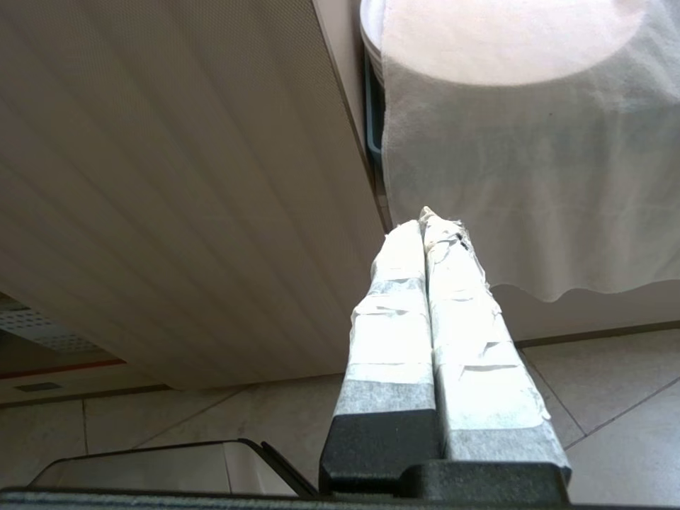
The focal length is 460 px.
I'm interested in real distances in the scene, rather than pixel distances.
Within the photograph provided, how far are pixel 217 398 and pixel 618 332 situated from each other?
2.170ft

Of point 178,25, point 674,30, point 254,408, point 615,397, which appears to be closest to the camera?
point 178,25

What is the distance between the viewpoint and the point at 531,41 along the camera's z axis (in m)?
0.34

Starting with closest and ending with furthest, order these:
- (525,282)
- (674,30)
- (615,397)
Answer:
(674,30), (525,282), (615,397)

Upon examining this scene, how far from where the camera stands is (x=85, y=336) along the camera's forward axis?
600mm

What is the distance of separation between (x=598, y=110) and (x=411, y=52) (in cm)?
15.3

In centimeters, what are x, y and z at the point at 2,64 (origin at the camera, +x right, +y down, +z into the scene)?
(-19.3, -10.9, 27.8)

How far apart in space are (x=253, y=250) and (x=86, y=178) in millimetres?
144

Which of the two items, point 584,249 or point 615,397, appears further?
point 615,397

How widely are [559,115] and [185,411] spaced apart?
73.7 centimetres

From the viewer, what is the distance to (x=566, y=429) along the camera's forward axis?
61.0cm

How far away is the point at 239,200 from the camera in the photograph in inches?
14.81

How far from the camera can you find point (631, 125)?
1.073 feet

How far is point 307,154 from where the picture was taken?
1.085 feet

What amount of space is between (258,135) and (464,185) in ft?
0.57

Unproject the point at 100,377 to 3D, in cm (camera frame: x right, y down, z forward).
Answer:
(-38.6, 19.8, 76.8)

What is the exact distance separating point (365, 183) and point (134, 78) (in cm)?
16.9

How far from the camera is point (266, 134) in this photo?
31.6 centimetres

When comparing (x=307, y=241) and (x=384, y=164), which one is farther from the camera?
(x=307, y=241)

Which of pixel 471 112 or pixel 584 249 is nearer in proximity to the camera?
pixel 471 112

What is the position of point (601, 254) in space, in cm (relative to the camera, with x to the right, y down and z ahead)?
(26.7, 0.0, 44.0)

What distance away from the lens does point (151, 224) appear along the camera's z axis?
40.6cm

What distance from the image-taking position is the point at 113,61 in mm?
273
